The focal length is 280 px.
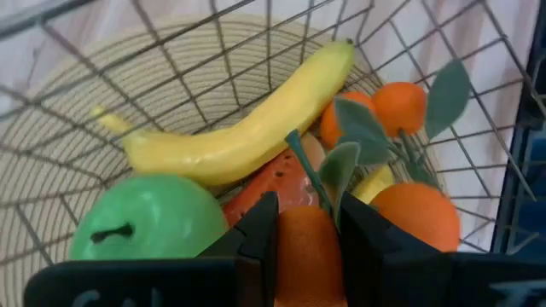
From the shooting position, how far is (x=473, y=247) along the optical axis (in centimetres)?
24.3

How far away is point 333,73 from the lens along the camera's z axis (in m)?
0.20

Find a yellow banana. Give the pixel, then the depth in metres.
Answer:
(248, 120), 0.182 metres

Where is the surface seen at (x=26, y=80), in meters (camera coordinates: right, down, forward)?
(-0.182, -0.055, 0.199)

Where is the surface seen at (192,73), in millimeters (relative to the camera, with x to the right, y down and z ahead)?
(-65, -65, 215)

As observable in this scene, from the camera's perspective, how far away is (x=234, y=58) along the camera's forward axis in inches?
8.70

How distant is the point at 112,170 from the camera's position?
0.20 meters

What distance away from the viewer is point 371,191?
18.0 centimetres

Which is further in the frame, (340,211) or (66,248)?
(66,248)

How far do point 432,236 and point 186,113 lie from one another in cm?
17.9

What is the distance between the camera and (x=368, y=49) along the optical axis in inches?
9.47

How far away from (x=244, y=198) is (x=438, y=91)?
14.3 cm

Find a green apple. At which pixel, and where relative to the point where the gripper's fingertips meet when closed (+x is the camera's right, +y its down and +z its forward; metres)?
(146, 225), offset (-0.072, 0.014, 0.023)

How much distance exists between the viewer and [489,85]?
25.6 cm

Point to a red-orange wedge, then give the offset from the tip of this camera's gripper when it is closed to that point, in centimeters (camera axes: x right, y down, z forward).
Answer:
(273, 182), offset (-1.2, -0.1, 7.5)

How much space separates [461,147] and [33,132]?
0.34 meters

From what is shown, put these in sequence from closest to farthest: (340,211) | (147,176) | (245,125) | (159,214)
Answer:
(340,211) < (159,214) < (147,176) < (245,125)

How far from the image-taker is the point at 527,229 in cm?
24.5

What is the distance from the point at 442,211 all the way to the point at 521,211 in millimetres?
210

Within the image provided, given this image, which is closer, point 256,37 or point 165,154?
point 165,154

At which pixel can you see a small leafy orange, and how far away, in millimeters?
(307, 264), 83 millimeters
